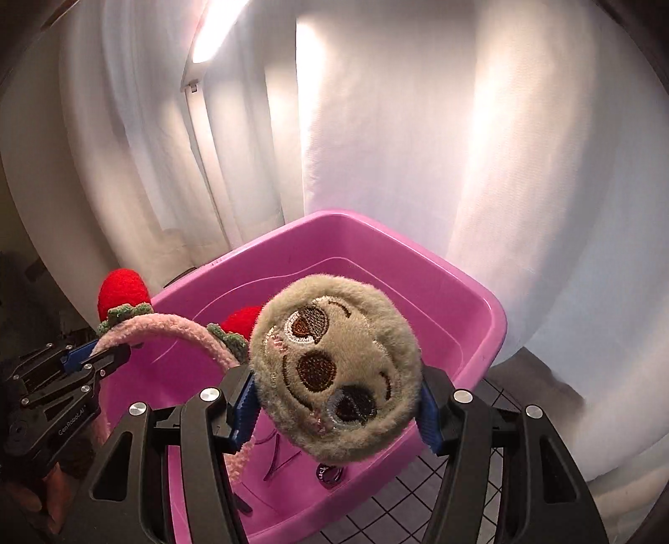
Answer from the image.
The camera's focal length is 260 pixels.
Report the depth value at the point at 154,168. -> About 36.6 centimetres
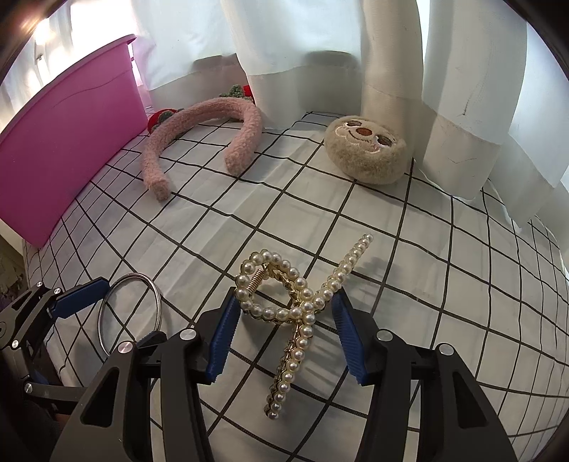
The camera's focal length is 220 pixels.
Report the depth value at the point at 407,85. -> About 11.9 centimetres
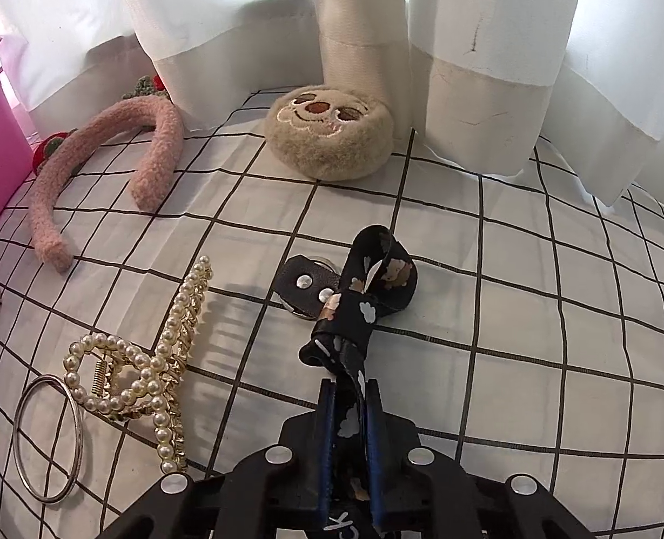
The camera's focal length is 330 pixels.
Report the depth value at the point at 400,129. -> About 19.8 centimetres
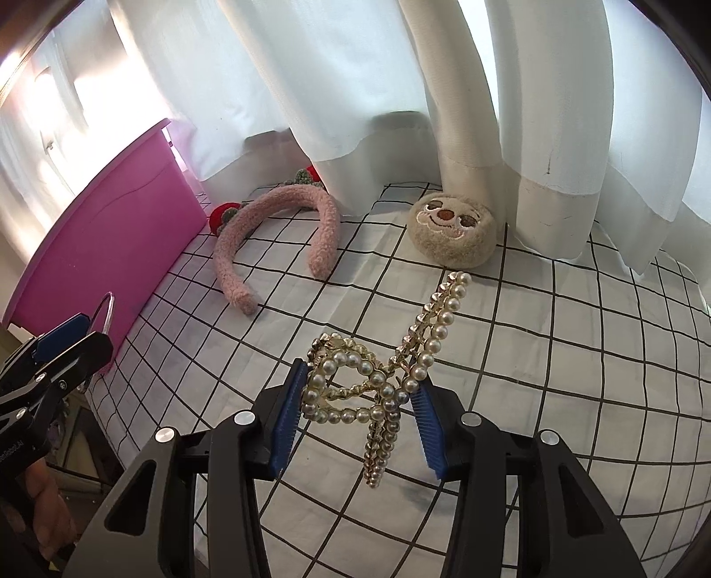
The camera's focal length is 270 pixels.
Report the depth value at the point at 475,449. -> About 6.2 centimetres
